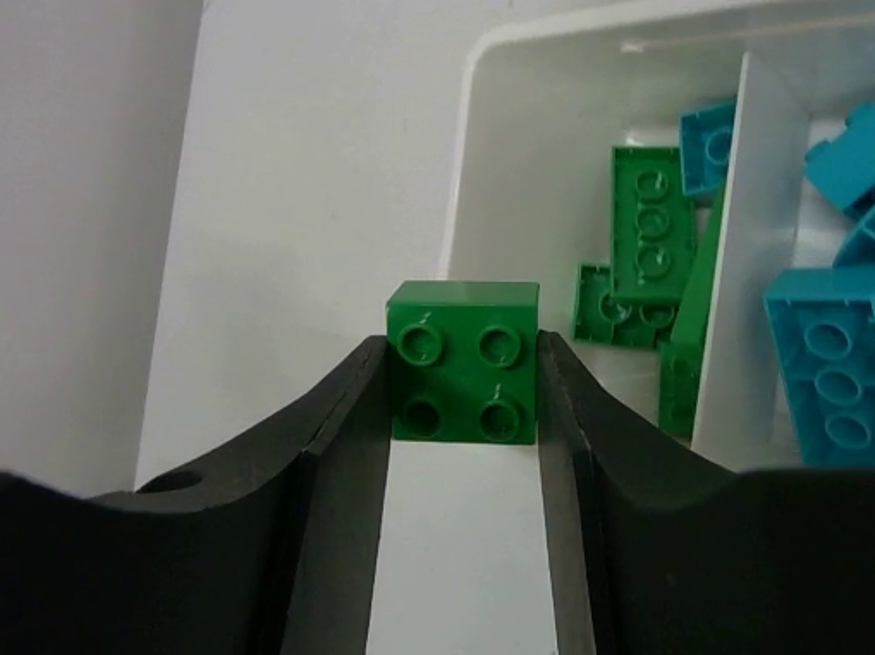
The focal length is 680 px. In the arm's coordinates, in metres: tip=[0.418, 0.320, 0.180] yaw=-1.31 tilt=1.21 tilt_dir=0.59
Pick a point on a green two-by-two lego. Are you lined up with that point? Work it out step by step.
Green two-by-two lego: pixel (463, 360)
Going straight down, the gripper lands at: (466, 348)
Offset right in the image ≈ 0.006 m
Offset up in the image ≈ -0.003 m
Image right, in the arm's axes = (cos(yaw), sin(yaw)) = (cos(-1.31), sin(-1.31)) = (0.258, -0.966)
Image up, in the arm's axes = (-sin(yaw), cos(yaw)) = (0.966, 0.258)
Move = offset right × image right + offset up × image up = 0.006 × (0.258, -0.966) + (-0.003) × (0.966, 0.258) = (-0.001, -0.007) m
Target = tip + move = (0.418, 0.320) + (-0.001, -0.007) = (0.417, 0.313) m
Distance to move = √((-0.001)² + (-0.007)²) = 0.007 m
Lined up (within 0.02 m)? 0.007 < 0.02, so yes
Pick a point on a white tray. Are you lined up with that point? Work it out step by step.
White tray: pixel (473, 102)
Going straight down, the gripper lands at: (466, 348)
Offset right in the image ≈ -0.045 m
Offset up in the image ≈ 0.092 m
Image right, in the arm's axes = (cos(yaw), sin(yaw)) = (cos(-1.31), sin(-1.31)) = (0.258, -0.966)
Image up, in the arm's axes = (-sin(yaw), cos(yaw)) = (0.966, 0.258)
Move = offset right × image right + offset up × image up = -0.045 × (0.258, -0.966) + 0.092 × (0.966, 0.258) = (0.077, 0.067) m
Target = tip + move = (0.418, 0.320) + (0.077, 0.067) = (0.495, 0.387) m
Distance to move = √(0.077² + 0.067²) = 0.102 m
Lined up (within 0.02 m)? 0.102 ≥ 0.02, so no
